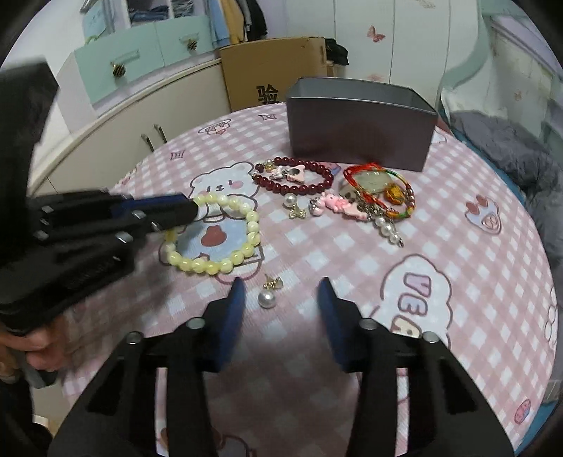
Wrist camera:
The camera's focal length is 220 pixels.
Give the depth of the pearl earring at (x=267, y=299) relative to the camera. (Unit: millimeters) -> It's roughly 122 millimeters from the lens.
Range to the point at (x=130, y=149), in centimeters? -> Close to 53.9 centimeters.
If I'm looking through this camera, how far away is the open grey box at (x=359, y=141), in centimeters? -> It's roughly 17.9 centimeters from the lens.
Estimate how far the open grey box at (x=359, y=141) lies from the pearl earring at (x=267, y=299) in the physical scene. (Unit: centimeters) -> About 15.6 centimeters apart.
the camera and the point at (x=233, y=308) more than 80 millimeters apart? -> Yes
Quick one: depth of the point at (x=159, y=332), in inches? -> 4.4 inches.
